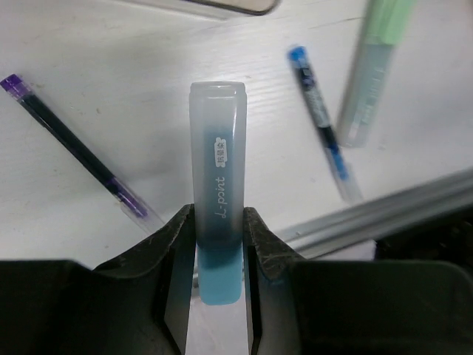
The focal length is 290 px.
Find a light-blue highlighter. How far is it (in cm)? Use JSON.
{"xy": [218, 170], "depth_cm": 12.1}
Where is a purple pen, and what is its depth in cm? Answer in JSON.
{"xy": [75, 153], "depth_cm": 17.7}
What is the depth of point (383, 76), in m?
0.20
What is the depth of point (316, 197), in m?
0.25
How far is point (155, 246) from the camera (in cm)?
9.2
